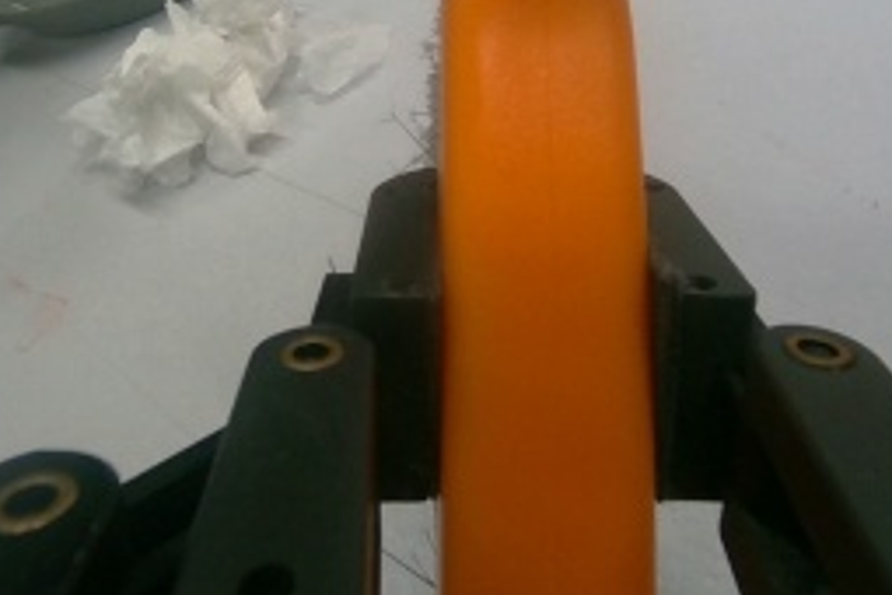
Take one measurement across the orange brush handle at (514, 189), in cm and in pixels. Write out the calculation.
Physical size ~ 2.2 cm
Endpoints: (442, 189), (641, 189)
Size in pixels = 641 - 442 = 199 px
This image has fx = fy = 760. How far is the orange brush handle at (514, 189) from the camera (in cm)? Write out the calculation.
Depth = focal length * physical size / size in pixels = 760 * 2.2 / 199 = 8.4 cm
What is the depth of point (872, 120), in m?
0.238
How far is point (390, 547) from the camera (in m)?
0.189
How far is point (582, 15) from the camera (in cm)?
8.5
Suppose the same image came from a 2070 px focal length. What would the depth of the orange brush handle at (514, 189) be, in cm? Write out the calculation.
Depth = focal length * physical size / size in pixels = 2070 * 2.2 / 199 = 22.9 cm
